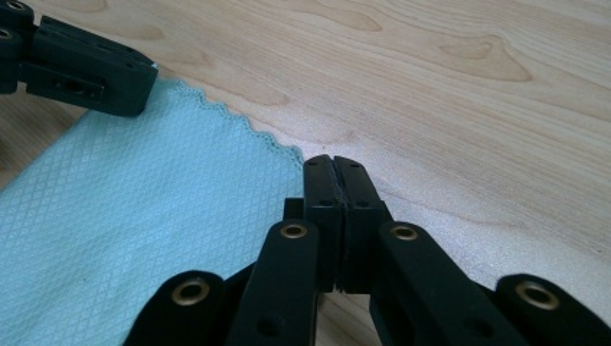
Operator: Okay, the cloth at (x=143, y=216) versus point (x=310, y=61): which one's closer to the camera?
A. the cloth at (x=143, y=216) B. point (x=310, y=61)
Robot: A.
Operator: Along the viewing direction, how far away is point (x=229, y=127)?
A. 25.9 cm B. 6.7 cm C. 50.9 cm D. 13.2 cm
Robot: D.
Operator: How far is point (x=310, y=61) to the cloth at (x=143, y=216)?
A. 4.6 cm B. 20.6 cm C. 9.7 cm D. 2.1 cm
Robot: C.
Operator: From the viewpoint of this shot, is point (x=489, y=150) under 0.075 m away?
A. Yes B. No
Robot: B.
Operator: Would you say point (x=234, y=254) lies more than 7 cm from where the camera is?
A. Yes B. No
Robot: A.
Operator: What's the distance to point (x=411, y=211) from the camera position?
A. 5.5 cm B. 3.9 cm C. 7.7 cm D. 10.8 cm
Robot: D.
